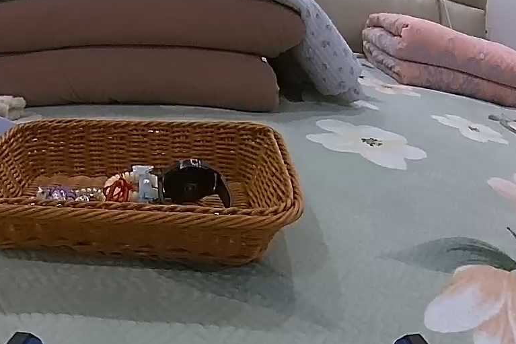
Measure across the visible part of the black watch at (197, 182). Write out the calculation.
Physical span ≈ 5.5 cm
Endpoints: (162, 180), (226, 184)
Span in the image = √((226 - 162)² + (184 - 180)²) = 64 px
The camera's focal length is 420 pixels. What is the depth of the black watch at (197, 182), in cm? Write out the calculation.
Distance = focal length · physical span / span in the image = 420 · 5.5 / 64 = 36.1 cm
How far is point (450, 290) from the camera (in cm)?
31.0
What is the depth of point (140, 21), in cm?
65.8
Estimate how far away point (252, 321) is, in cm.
27.7
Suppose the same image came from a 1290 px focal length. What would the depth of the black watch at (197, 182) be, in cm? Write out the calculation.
Distance = focal length · physical span / span in the image = 1290 · 5.5 / 64 = 110.9 cm
